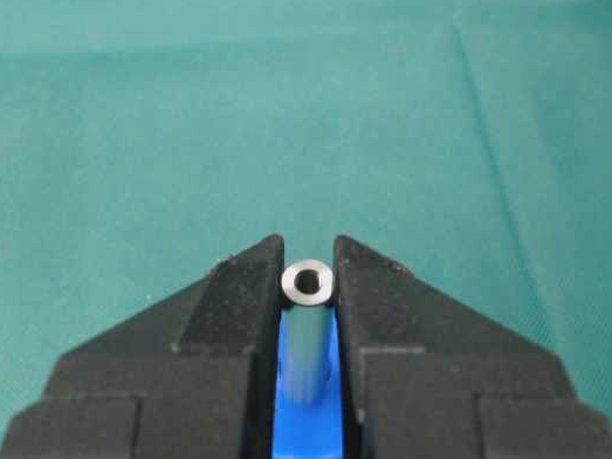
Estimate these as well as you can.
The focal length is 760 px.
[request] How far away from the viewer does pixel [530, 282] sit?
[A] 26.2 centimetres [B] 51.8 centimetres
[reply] [A]
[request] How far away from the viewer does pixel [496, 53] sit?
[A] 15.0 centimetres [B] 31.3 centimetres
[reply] [B]
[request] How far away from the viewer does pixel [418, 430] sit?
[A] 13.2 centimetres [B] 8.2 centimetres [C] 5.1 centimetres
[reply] [B]
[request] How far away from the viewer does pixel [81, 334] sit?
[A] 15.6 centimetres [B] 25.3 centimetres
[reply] [B]
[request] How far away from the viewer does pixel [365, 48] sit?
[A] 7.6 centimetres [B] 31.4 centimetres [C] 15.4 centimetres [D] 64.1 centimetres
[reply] [B]
